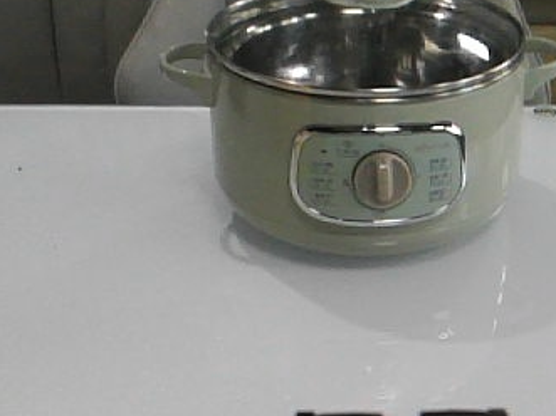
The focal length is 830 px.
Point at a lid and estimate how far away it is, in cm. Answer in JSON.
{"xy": [370, 36], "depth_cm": 58.6}
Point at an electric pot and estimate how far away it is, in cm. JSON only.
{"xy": [367, 98], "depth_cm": 53.1}
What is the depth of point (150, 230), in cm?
65.4
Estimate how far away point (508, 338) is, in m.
0.553
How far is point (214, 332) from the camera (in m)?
0.552
